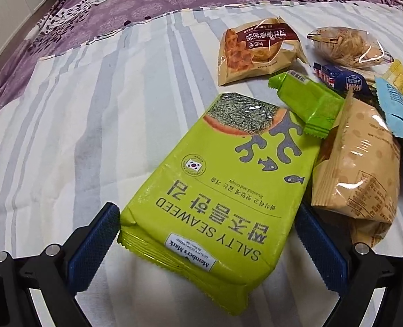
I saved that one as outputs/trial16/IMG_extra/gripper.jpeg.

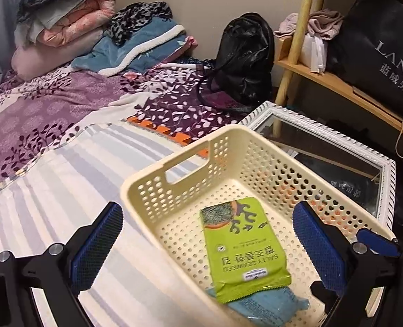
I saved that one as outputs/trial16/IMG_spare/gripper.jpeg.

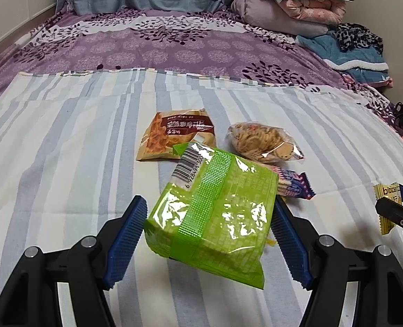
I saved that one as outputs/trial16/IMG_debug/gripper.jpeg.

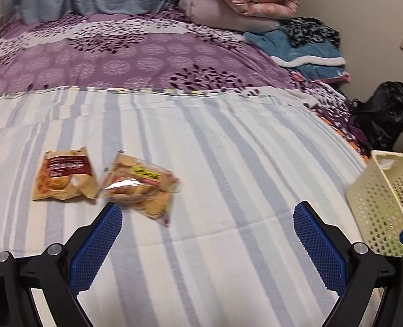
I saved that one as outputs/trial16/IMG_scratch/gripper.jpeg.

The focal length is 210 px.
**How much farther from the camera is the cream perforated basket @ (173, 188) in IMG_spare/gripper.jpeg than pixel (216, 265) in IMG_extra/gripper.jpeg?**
17.9 cm

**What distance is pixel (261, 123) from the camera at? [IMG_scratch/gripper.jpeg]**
about 45.5 cm

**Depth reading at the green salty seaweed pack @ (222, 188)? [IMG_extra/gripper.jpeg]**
about 11.7 cm

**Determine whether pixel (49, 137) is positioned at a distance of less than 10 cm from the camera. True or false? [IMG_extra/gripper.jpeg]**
false

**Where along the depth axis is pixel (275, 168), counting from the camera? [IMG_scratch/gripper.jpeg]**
about 36.1 cm

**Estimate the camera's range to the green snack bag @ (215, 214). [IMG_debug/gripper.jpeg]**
about 9.8 cm

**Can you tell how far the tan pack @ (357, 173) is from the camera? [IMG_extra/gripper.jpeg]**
about 9.3 cm

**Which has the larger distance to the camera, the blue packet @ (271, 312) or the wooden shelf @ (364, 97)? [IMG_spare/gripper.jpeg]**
the wooden shelf

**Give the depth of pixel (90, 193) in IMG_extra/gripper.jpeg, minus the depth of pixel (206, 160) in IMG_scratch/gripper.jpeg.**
-16.9 cm

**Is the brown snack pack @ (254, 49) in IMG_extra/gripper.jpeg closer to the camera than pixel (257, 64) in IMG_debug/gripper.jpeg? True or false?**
true

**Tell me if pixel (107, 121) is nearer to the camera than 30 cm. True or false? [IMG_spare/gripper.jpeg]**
false

